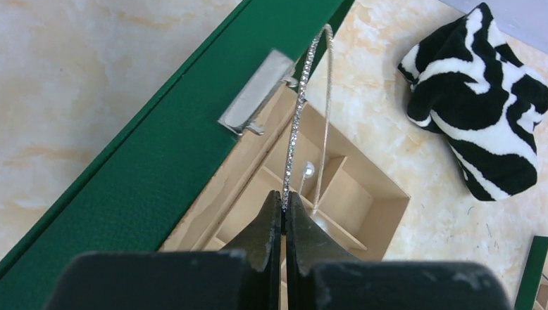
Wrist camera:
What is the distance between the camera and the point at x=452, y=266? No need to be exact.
3 centimetres
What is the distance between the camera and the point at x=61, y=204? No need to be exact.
8 centimetres
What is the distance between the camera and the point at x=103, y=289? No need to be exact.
3 centimetres
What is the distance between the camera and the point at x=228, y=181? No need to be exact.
25 centimetres
